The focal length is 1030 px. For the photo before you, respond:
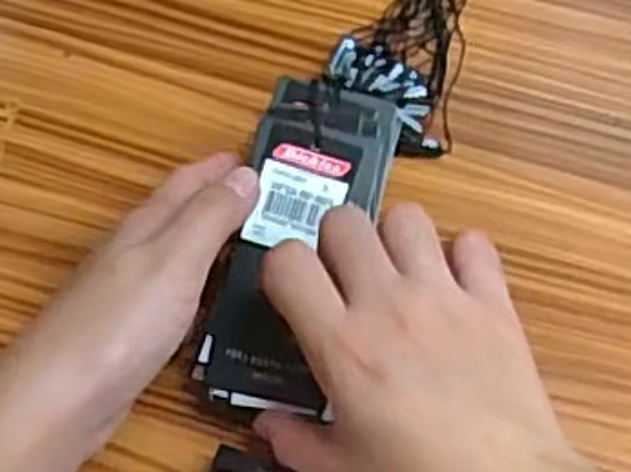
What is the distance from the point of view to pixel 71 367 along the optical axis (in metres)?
0.313

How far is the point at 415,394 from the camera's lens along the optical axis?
0.326 m

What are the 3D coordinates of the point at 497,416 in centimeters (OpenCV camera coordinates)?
(5.7, 5.7, 32.4)

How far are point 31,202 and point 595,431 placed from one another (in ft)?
0.897

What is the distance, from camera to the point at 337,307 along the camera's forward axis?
0.340m

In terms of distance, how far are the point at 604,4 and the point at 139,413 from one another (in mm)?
317

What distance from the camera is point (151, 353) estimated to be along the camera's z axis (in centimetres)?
32.7

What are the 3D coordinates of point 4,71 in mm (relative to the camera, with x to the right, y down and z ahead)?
(-154, -81, 518)

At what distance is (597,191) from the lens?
0.483 m

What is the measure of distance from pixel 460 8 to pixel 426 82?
0.057 metres

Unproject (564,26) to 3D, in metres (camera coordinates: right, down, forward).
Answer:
(0.125, -0.104, 0.534)

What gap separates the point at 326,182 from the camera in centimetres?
40.7

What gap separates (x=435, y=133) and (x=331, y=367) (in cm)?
19.1

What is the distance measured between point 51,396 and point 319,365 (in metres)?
0.086

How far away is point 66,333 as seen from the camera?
1.046 ft

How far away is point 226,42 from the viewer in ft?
1.750

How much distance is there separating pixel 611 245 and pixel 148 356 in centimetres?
23.5

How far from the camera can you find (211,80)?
522 mm
